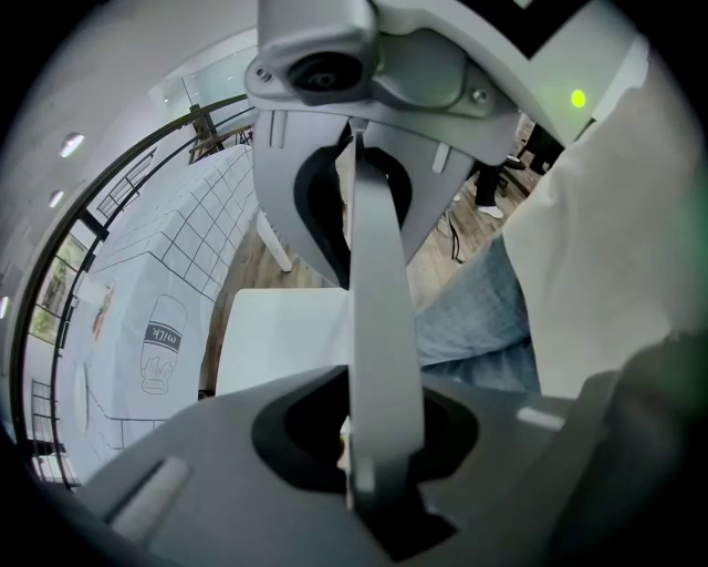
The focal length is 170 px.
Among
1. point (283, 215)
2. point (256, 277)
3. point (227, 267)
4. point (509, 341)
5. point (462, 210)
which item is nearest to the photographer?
point (283, 215)

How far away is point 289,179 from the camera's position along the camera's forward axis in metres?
0.06

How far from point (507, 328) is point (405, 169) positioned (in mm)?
287

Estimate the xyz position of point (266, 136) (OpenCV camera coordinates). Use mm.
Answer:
(-38, -59, 50)

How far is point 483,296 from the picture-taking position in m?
0.23

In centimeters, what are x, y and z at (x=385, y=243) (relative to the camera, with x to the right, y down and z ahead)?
(1.3, -1.8, 7.6)

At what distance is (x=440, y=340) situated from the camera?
0.33m

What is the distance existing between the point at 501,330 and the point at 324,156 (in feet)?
1.05

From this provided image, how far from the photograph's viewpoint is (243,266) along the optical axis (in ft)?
3.41

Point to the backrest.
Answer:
(285, 338)

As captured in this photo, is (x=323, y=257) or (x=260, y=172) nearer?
(x=260, y=172)

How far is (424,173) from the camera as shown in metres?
0.06

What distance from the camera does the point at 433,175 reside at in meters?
0.06

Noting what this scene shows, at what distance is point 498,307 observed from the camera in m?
0.21

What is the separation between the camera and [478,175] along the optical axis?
5.319 ft

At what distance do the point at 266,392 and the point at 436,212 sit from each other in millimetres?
115

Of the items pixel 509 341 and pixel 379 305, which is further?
pixel 509 341

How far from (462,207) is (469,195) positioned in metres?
0.30
